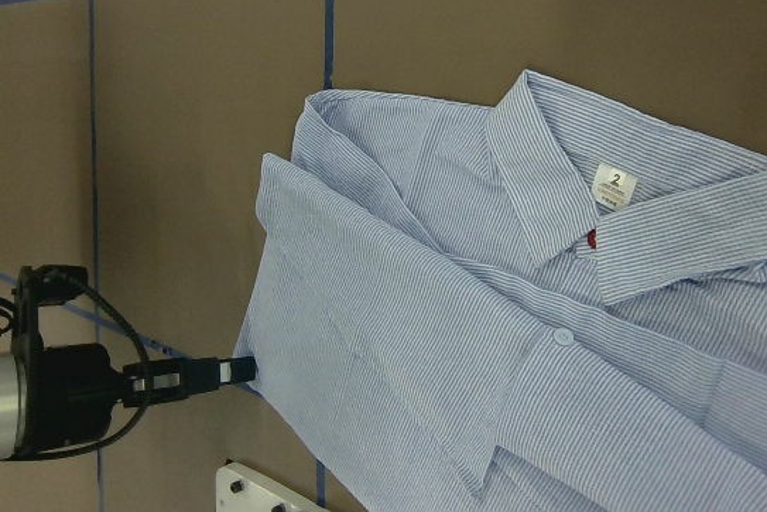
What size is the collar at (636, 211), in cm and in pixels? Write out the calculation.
Physical span ≈ 16.9 cm
Opposite edges: (495, 160), (764, 259)
Span in pixels = √((764 − 495)² + (259 − 160)²) = 287 px
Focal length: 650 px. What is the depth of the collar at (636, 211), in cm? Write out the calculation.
Depth = focal length × physical span / span in pixels = 650 × 16.9 / 287 = 38.3 cm
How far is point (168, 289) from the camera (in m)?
0.688
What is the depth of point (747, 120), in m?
0.350
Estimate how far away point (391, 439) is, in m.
0.496
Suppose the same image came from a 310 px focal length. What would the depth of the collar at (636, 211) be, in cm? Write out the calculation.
Depth = focal length × physical span / span in pixels = 310 × 16.9 / 287 = 18.3 cm
